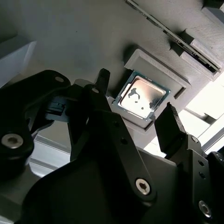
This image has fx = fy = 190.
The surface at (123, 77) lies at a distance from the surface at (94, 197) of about 4.5 inches.
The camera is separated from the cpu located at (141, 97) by 6.2 inches.
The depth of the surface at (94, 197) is 2.4 inches.
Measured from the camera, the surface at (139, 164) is 2.8 inches away.
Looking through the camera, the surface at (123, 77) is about 6.3 inches away.
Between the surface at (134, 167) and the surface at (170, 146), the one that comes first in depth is the surface at (134, 167).
